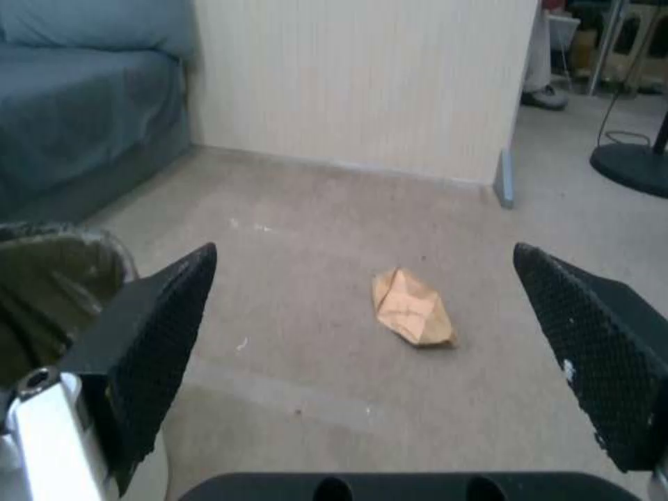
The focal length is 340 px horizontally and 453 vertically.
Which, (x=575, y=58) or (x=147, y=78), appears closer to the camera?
(x=147, y=78)

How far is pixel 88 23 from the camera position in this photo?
1.138 m

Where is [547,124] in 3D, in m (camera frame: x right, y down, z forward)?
(1.191, -0.525, 1.901)

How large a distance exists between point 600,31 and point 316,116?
3.060m

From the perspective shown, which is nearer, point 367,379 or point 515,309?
point 367,379

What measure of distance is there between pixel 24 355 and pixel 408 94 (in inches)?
44.94

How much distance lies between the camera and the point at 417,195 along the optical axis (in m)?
1.185

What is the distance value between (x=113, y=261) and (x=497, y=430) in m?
0.593

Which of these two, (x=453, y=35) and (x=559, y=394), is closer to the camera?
(x=559, y=394)

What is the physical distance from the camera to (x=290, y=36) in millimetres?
1212

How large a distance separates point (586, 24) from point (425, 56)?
109.53 inches

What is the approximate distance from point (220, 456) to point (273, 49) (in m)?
1.077

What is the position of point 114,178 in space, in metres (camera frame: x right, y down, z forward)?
(-0.696, -0.168, 1.066)

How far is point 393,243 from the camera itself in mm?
961

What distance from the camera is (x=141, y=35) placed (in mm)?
1162

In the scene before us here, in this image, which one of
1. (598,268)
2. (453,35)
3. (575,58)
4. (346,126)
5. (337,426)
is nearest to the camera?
(337,426)

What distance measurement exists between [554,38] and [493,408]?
338.9cm

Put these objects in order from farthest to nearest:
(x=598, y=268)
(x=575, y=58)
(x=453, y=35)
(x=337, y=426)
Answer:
1. (x=575, y=58)
2. (x=453, y=35)
3. (x=598, y=268)
4. (x=337, y=426)

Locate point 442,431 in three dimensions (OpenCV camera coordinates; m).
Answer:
(0.169, 0.216, 0.540)

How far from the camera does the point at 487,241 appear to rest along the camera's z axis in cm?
98.7

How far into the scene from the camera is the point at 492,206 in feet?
3.764

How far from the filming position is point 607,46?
2.621 m

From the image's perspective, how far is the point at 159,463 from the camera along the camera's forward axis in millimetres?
477
